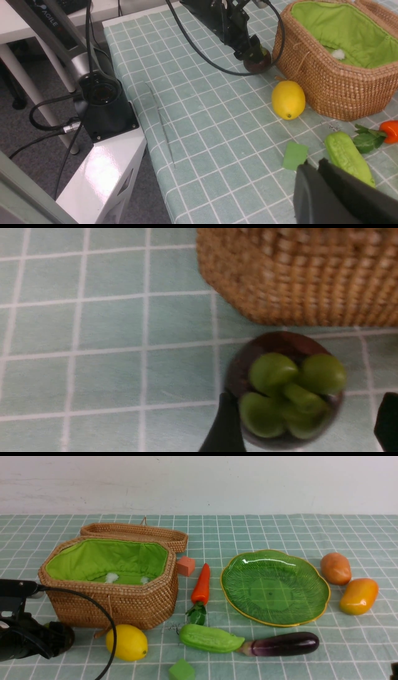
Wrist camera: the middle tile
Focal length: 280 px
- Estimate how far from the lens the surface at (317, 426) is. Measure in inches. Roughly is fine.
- 4 inches
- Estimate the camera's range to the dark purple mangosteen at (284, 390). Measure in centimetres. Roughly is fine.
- 12 centimetres
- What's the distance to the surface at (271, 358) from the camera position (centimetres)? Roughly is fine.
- 12 centimetres
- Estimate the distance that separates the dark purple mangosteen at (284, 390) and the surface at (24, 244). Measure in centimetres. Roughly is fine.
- 23 centimetres
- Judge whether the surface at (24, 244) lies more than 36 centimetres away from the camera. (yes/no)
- no
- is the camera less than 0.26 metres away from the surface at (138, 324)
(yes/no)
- yes
